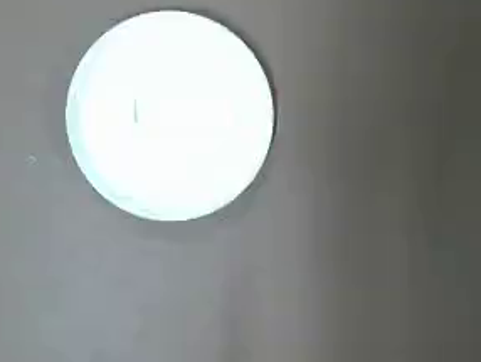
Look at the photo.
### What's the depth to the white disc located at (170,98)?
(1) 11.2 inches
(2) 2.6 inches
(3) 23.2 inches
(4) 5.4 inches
(3) 23.2 inches

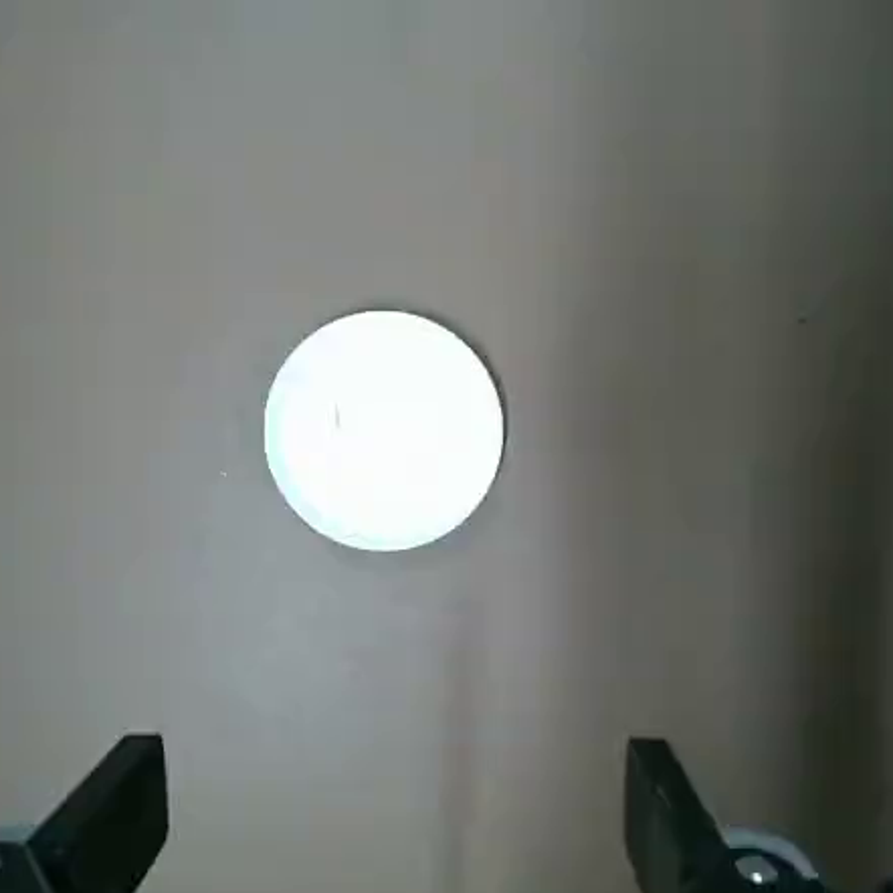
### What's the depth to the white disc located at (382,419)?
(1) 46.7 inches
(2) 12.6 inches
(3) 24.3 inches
(3) 24.3 inches

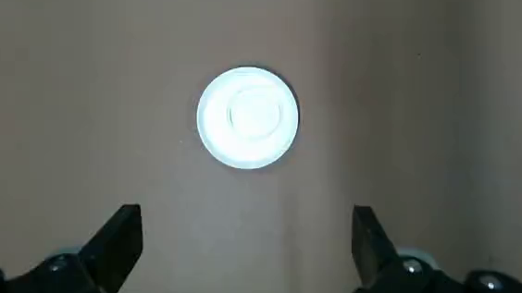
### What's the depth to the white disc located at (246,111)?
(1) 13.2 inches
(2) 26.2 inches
(2) 26.2 inches

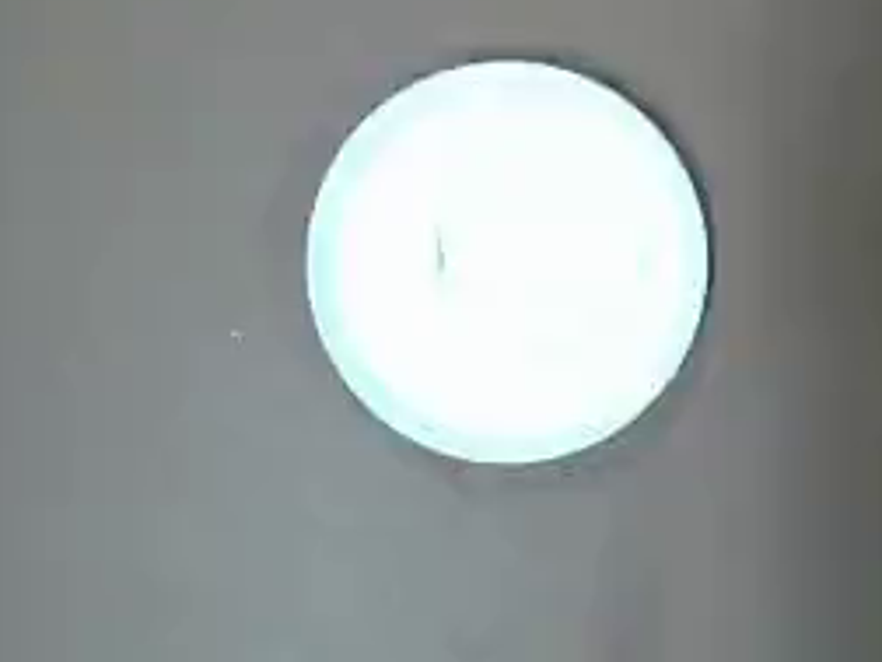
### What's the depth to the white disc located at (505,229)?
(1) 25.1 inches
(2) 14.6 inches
(1) 25.1 inches

